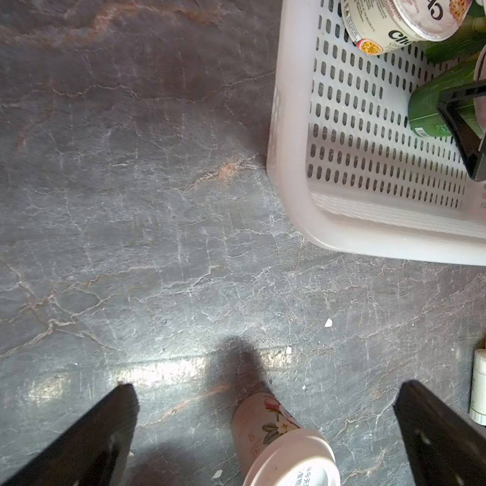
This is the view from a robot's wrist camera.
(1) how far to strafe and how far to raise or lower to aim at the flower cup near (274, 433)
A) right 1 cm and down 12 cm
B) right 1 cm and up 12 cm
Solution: A)
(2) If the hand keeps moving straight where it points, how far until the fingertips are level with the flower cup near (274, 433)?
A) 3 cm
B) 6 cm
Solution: B)
